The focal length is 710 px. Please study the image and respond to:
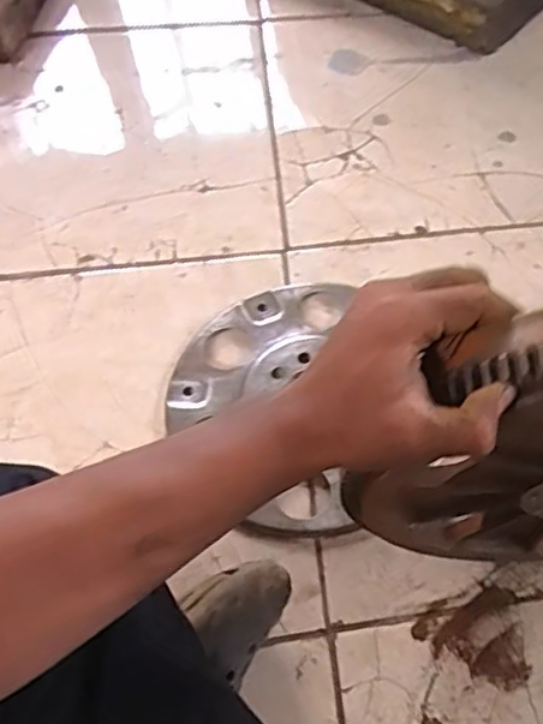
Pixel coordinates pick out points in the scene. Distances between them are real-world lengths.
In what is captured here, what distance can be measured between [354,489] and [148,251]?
46.5cm

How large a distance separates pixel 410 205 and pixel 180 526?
1.817ft

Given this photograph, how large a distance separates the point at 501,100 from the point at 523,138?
0.246 feet

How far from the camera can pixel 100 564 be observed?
1.154 feet

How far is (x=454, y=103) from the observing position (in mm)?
880

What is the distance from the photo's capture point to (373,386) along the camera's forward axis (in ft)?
1.080

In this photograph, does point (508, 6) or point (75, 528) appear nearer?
point (75, 528)

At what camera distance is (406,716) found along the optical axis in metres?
0.523

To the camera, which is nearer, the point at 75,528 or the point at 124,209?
the point at 75,528

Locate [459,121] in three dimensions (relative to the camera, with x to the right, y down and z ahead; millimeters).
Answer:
(238, -297, 863)

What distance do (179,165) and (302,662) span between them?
1.943 feet

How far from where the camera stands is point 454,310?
0.334 meters

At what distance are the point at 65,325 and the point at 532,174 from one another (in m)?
0.544

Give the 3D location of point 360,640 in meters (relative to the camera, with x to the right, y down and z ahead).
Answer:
(0.075, 0.226, 0.558)

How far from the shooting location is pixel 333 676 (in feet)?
1.792

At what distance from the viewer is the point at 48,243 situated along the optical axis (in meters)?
0.829

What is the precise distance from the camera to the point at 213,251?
31.66 inches

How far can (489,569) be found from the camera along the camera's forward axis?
57.1 cm

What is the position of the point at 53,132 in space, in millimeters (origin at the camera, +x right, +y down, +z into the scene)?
(-252, -275, 936)

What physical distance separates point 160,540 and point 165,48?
83.9cm
